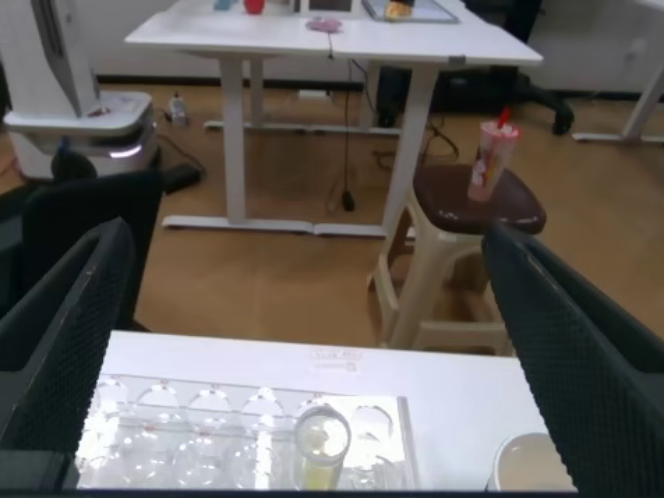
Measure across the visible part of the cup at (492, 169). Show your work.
Physical span ≈ 18.3 cm
Edge pixels: (486, 201), (501, 126)
Apparent span = √((501 − 486)² + (201 − 126)²) = 76 px
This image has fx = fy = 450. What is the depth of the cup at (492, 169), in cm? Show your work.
Distance = focal length × physical span / apparent span = 450 × 18.3 / 76 = 108.4 cm
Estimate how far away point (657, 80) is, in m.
2.23
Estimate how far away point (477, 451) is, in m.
0.36
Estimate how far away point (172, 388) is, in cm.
39.3
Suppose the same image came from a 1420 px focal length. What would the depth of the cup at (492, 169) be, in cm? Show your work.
Distance = focal length × physical span / apparent span = 1420 × 18.3 / 76 = 341.9 cm
